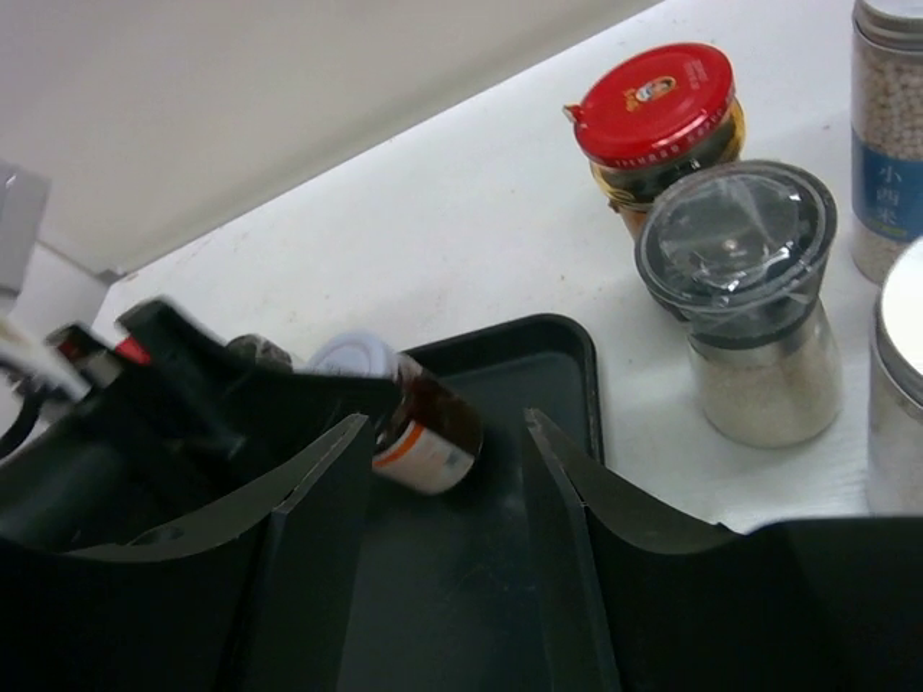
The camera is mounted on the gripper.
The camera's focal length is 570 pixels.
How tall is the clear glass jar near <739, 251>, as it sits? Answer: 13.2 centimeters
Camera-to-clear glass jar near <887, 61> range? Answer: 18.9 centimeters
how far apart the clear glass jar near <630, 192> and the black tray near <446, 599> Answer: 23.5 centimeters
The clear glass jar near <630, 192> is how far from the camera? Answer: 24.7 centimeters
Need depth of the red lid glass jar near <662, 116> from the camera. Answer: 22.5 centimeters
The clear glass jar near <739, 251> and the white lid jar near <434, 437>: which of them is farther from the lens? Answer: the white lid jar
